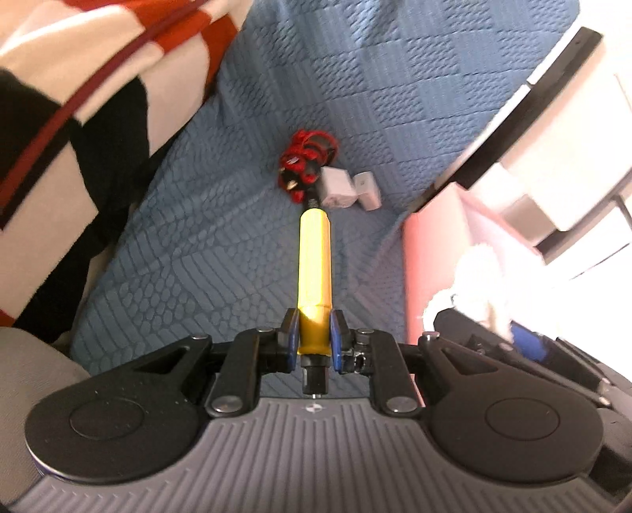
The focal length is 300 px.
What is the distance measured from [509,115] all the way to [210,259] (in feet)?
1.53

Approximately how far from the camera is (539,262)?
0.49 m

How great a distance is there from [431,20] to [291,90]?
0.698 feet

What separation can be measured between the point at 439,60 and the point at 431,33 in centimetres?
3.9

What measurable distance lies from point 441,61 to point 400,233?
0.915 ft

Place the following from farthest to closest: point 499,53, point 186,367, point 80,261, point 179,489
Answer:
point 499,53, point 80,261, point 186,367, point 179,489

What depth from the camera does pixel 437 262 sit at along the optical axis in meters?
0.38

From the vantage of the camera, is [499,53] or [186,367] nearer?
[186,367]

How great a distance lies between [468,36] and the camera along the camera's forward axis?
269 mm

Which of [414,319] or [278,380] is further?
[414,319]

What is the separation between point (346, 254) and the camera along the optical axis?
0.40 metres

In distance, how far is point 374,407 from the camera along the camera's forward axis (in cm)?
6.1

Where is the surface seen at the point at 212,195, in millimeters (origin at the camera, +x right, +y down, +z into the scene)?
(-125, -67, 337)

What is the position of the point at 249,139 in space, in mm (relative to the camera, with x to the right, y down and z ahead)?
(-96, -160, 401)

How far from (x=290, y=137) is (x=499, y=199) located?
806 mm

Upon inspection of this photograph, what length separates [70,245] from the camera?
0.632ft

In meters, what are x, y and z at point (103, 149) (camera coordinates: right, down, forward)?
(-0.180, -0.086, 0.193)

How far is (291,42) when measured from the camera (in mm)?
308

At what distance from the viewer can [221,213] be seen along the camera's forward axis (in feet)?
1.10

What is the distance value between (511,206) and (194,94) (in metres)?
0.90

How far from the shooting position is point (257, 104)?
0.37 meters

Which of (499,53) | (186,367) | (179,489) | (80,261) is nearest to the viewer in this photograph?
(179,489)

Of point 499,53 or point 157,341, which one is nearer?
point 157,341
